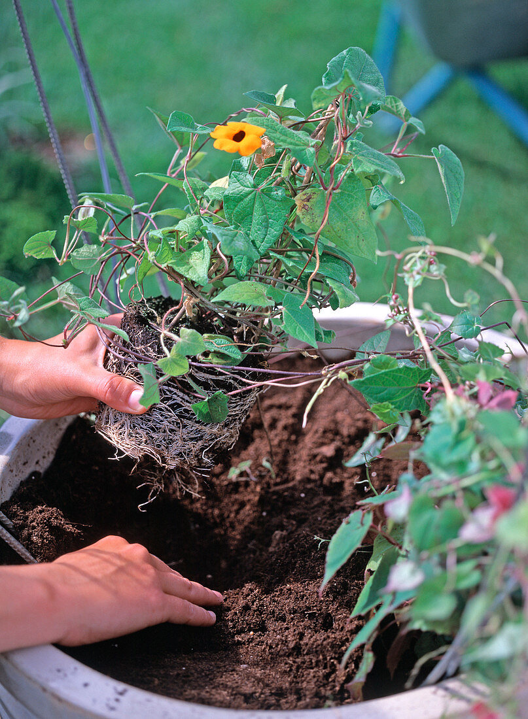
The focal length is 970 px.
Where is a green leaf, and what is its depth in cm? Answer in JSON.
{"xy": [341, 217], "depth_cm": 72.3}
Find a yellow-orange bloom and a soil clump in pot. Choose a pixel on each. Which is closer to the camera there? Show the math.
Yellow-orange bloom: pixel (238, 138), depth: about 70.0 cm
Soil clump in pot: pixel (176, 397), depth: about 77.0 cm
Depths: 70.0 < 77.0
Answer: yellow-orange bloom
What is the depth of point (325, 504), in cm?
88.6
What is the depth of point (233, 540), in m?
0.880
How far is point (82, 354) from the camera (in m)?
0.819
